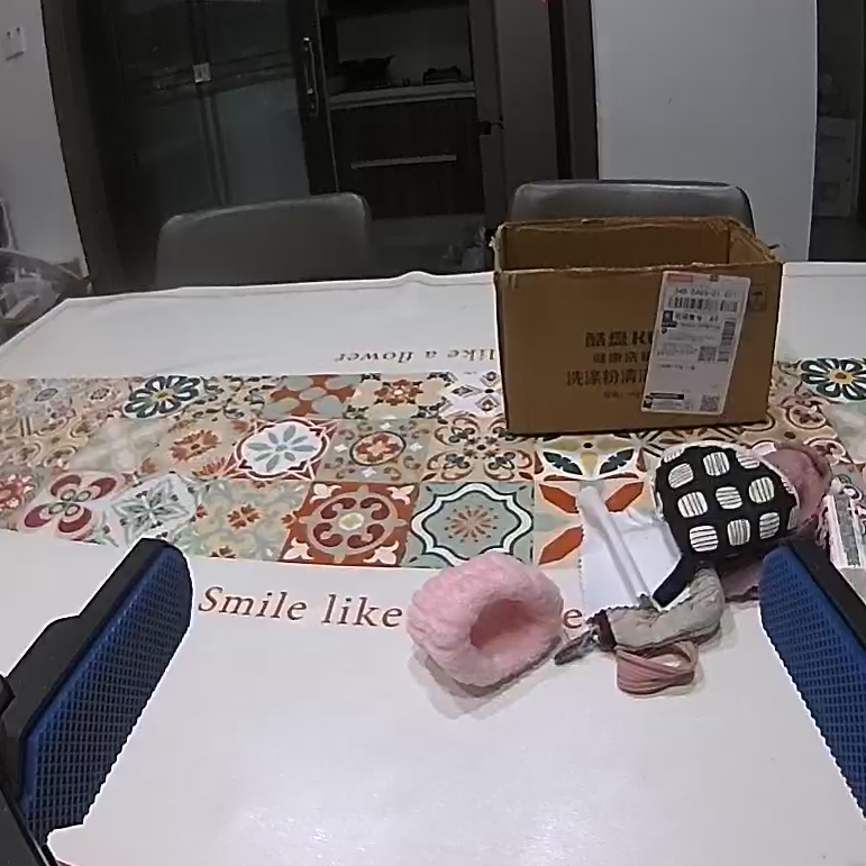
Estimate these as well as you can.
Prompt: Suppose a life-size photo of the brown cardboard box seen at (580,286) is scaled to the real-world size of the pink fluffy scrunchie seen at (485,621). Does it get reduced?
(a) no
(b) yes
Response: b

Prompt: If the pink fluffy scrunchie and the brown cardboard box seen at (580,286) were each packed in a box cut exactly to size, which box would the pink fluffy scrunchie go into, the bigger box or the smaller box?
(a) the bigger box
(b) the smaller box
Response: b

